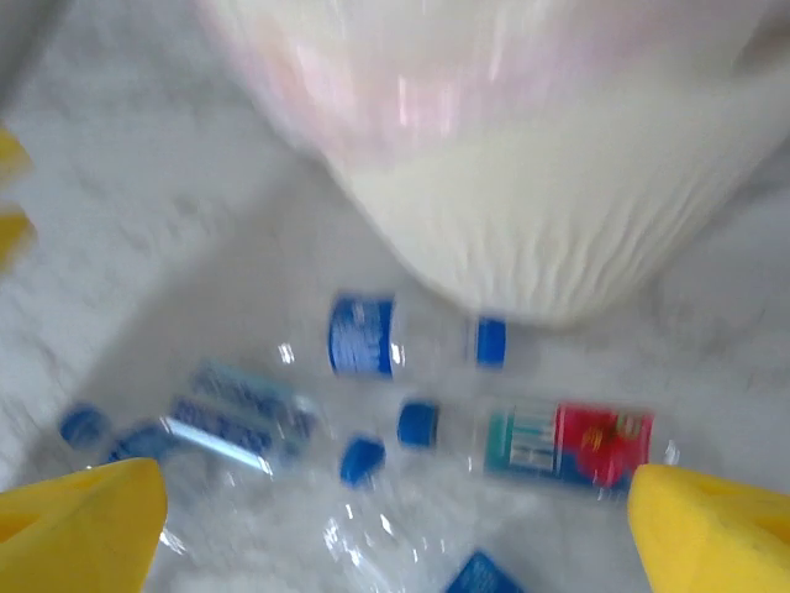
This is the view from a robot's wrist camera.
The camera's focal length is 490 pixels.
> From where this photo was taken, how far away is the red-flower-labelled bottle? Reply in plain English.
26.8 cm, roughly.
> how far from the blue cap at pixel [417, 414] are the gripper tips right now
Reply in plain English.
About 21.4 cm from the blue cap at pixel [417, 414].
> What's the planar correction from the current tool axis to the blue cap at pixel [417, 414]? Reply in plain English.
The alignment correction needed for the blue cap at pixel [417, 414] in the end effector's frame is 1.2 cm right and 11.9 cm down.
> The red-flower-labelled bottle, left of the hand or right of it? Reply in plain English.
Hmm, right.
